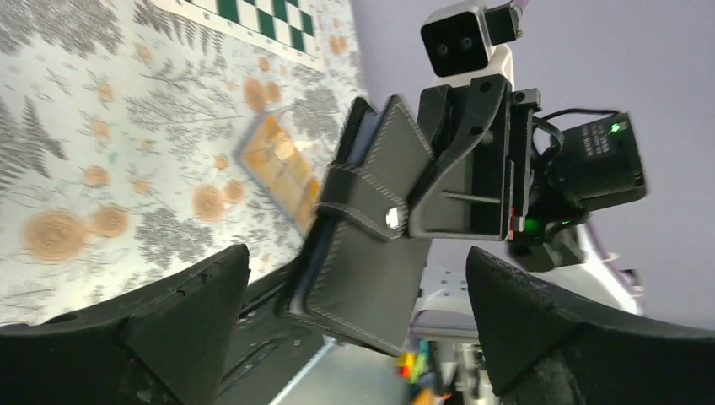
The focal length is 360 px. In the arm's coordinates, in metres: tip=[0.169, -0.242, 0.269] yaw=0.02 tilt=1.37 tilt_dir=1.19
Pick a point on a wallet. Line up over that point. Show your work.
Wallet: pixel (351, 290)
Where the gripper would land: (353, 252)
Offset right in the picture ≈ -0.001 m
Offset up in the picture ≈ -0.016 m
Picture right, in the arm's axes = (cos(yaw), sin(yaw)) = (cos(0.02), sin(0.02)) = (1.000, 0.020)
Picture up, in the arm's axes = (-sin(yaw), cos(yaw)) = (-0.020, 1.000)
Move = offset right × picture right + offset up × picture up = -0.001 × (1.000, 0.020) + (-0.016) × (-0.020, 1.000) = (-0.001, -0.016) m
Target = tip + move = (0.169, -0.242) + (-0.001, -0.016) = (0.168, -0.258) m
Length of the move = √((-0.001)² + (-0.016)²) = 0.016 m
Lined up before moving (within 0.02 m)? 0.016 < 0.02, so yes
